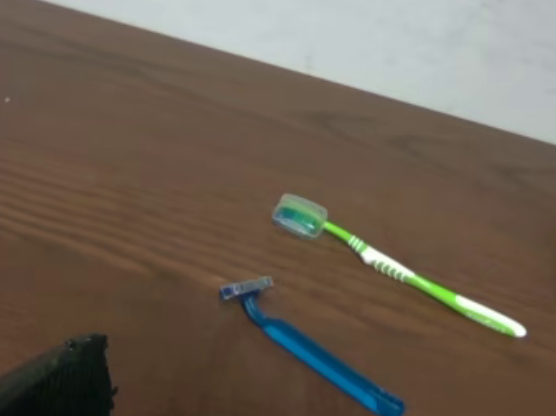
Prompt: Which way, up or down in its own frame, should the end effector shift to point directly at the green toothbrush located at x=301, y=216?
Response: down

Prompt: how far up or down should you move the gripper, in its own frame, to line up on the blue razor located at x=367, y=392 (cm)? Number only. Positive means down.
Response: 15

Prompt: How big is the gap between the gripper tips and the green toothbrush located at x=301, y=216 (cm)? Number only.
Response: 28

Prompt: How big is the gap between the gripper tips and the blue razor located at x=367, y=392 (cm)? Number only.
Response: 20

